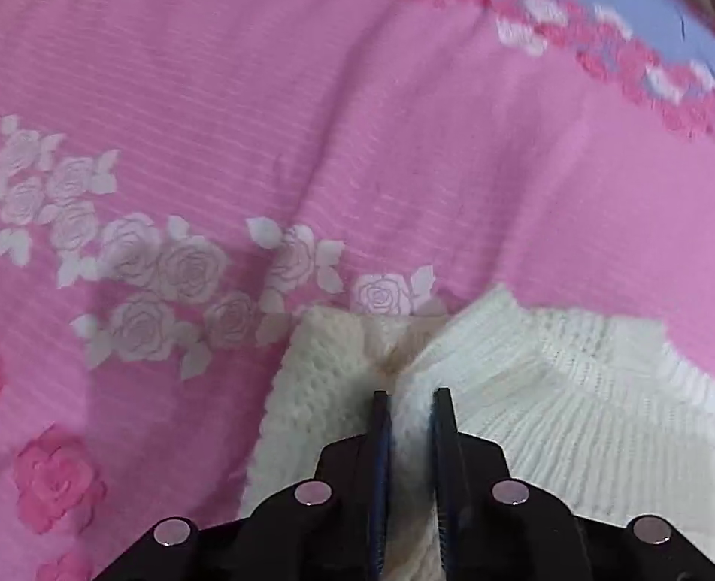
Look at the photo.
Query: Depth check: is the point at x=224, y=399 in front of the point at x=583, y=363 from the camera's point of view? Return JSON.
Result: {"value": true}
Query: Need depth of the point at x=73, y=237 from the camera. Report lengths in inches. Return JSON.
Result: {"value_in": 5.9}
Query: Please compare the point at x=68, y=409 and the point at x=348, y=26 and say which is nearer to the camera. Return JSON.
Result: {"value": "point at x=68, y=409"}
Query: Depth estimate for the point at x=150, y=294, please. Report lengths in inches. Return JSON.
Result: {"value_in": 5.8}
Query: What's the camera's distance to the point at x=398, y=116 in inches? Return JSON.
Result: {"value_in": 8.4}
